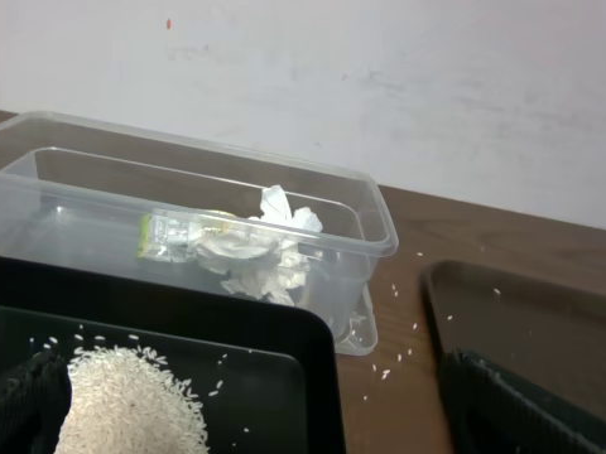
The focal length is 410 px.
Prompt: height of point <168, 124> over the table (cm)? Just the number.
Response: 3.2

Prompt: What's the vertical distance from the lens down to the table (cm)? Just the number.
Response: 24.4

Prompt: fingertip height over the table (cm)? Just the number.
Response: 16.5

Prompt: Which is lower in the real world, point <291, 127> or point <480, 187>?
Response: point <480, 187>

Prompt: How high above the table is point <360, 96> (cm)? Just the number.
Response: 12.1

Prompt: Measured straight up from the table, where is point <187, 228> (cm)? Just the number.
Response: 9.2

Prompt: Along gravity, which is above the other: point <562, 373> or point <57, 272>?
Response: point <57, 272>

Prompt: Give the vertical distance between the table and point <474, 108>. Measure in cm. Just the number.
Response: 13.2

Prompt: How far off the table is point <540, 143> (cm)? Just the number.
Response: 10.4

